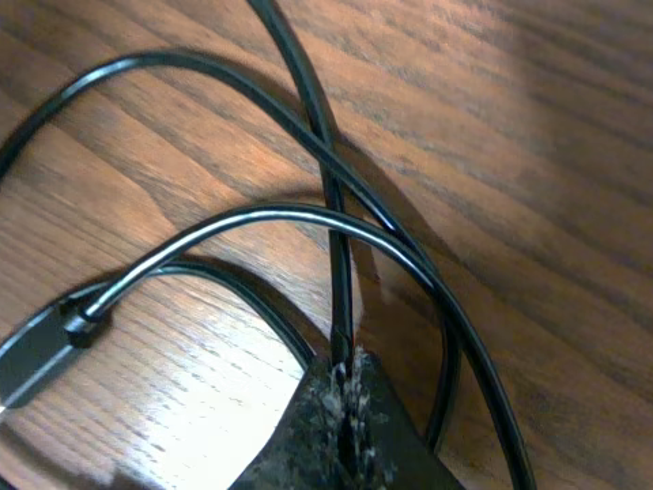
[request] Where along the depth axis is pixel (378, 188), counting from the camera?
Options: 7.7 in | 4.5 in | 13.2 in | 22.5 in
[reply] 4.5 in
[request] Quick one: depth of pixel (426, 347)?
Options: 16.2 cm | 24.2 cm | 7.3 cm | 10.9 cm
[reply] 10.9 cm
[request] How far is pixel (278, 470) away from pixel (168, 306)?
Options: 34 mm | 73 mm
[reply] 73 mm
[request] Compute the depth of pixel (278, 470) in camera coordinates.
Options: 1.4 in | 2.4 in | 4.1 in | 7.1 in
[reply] 2.4 in
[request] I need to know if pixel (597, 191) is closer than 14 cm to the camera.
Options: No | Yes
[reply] Yes
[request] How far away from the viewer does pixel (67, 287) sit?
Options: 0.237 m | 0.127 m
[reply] 0.127 m
